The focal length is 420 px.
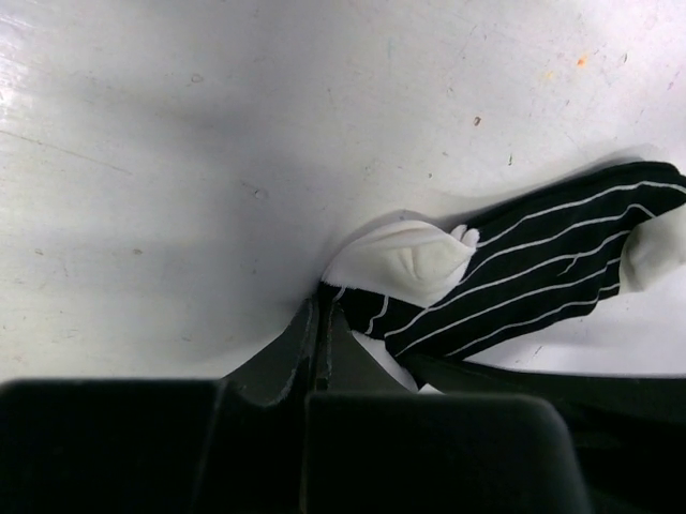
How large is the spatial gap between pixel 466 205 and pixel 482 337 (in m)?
0.071

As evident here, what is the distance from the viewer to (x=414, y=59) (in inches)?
4.60

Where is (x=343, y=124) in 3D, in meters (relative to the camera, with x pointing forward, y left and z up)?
(0.119, -0.001, 0.038)

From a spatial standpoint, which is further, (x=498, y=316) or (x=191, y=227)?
(x=498, y=316)

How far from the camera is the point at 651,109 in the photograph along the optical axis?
0.564ft

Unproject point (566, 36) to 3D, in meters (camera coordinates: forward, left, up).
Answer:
(0.134, -0.073, 0.072)

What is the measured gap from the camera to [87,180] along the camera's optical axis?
0.100 metres

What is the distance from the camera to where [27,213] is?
0.098 m

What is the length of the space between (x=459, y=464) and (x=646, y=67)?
0.188 m

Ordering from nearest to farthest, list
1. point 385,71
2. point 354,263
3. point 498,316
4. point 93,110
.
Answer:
point 93,110 → point 385,71 → point 354,263 → point 498,316

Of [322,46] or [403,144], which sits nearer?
[322,46]

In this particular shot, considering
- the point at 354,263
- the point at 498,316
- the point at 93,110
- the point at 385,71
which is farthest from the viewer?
the point at 498,316

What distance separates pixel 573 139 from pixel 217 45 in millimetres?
137

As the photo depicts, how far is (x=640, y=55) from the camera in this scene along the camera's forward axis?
15.2cm

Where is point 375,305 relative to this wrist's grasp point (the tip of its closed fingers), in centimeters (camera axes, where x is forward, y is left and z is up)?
(0.9, -1.9, 0.0)

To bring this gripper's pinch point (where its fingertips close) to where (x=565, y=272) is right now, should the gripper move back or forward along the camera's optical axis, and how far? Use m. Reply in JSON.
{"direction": "forward", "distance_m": 0.043}

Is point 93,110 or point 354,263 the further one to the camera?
point 354,263

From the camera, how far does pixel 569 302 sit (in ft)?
0.680

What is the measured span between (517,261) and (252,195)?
0.382 feet

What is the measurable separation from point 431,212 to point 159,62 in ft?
0.324

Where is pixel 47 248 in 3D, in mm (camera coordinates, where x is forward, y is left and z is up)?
(104, 74, 3)

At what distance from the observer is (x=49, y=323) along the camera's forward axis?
11.6 cm

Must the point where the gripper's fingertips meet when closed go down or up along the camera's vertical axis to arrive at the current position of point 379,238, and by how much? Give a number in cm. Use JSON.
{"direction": "up", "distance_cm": 2.5}

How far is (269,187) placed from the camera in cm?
12.1

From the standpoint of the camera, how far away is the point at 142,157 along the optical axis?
0.102m

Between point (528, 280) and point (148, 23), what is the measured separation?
0.169m

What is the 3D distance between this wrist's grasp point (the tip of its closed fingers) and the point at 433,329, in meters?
0.056
